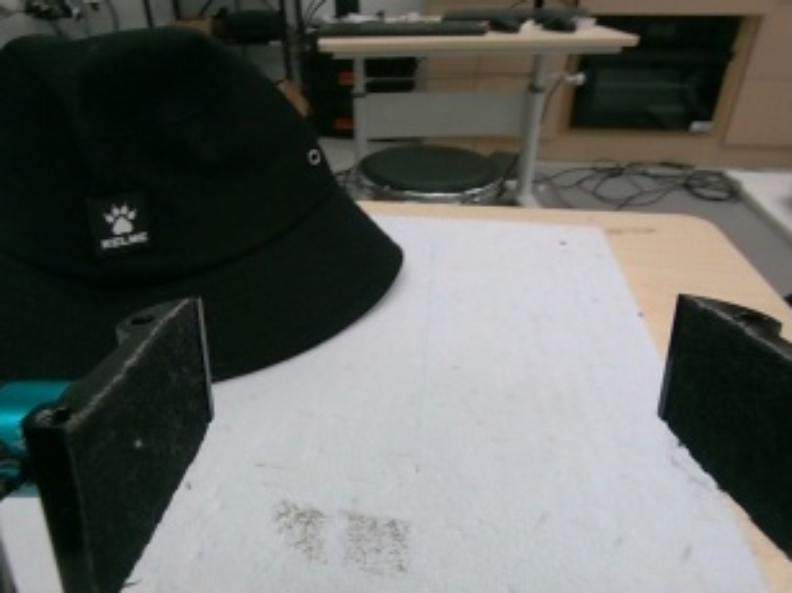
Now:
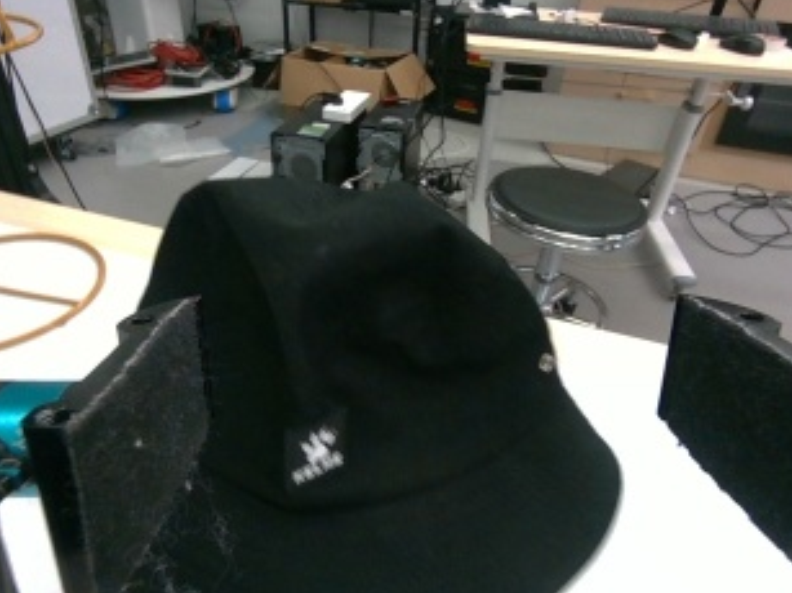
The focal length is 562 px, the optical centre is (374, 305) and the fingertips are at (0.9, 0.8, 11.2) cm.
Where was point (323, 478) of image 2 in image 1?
[130, 248]
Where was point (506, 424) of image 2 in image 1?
[288, 206]
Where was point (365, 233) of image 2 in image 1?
[130, 45]
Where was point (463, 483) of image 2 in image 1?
[256, 253]
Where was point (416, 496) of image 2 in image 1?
[218, 266]
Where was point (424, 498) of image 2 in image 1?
[225, 267]
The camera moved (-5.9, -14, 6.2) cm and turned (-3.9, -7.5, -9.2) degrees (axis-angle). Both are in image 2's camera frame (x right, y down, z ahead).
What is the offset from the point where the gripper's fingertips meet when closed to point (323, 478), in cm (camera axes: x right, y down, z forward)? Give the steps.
Match in image 1: (130, 248)
Lens distortion: small
Without the rotation = (130, 248) rotated by (3.9, 7.5, 9.2) degrees = (225, 181)
Parallax in y = 181 − 478 = -297 px
Pixels from centre = 181 − 305 = -124 px
Depth = (focal length × move down − pixels from centre × move ahead) ÷ parallax = (562 × (-14) − (-124) × 6.2) ÷ (-297) = (-7868 − (-768.8)) ÷ (-297) = -7099.2 ÷ (-297) = 23.9 cm
Right of the camera = (x − centre x) × depth ÷ focal length = (323 − 374) × 23.9 ÷ 562 = -2.2 cm
Down from the camera = (y − centre y) × depth ÷ focal length = (478 − 305) × 23.9 ÷ 562 = 7.4 cm
From the fingertips = (right, down, depth) − fingertips = (-2.2, 7.4, 23.9) − (0.9, 0.8, 11.2) = (-3.1, 6.6, 12.7) cm
Between the fingers? no
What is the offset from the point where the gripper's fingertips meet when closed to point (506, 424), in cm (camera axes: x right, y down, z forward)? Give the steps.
Match in image 1: (288, 206)
Lens distortion: small
Without the rotation = (288, 206) rotated by (3.9, 7.5, 9.2) degrees = (381, 161)
Parallax in y = 161 − 424 = -263 px
Pixels from centre = 161 − 305 = -144 px
Depth = (focal length × move down − pixels from centre × move ahead) ÷ parallax = (562 × (-14) − (-144) × 6.2) ÷ (-263) = (-7868 − (-892.8)) ÷ (-263) = -6975.2 ÷ (-263) = 26.5 cm
Right of the camera = (x − centre x) × depth ÷ focal length = (506 − 374) × 26.5 ÷ 562 = 6.2 cm
Down from the camera = (y − centre y) × depth ÷ focal length = (424 − 305) × 26.5 ÷ 562 = 5.6 cm
From the fingertips = (right, down, depth) − fingertips = (6.2, 5.6, 26.5) − (0.9, 0.8, 11.2) = (5.3, 4.8, 15.3) cm
Between the fingers? no
